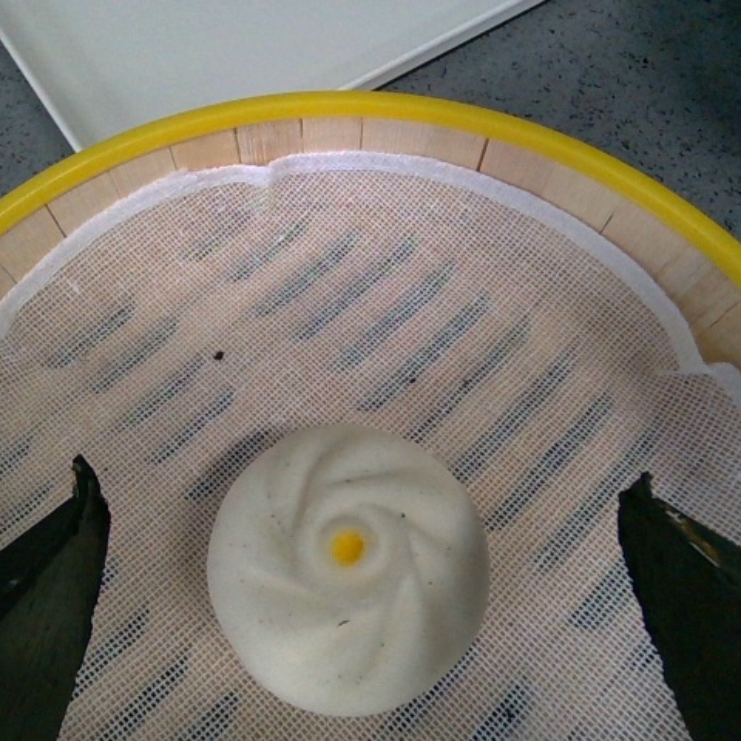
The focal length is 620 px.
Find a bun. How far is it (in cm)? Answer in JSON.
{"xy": [348, 565], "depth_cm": 11.0}
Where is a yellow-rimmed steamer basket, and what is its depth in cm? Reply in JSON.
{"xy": [456, 122], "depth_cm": 15.3}
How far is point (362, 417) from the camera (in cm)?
15.9
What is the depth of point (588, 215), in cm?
15.5
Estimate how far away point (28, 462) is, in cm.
15.7
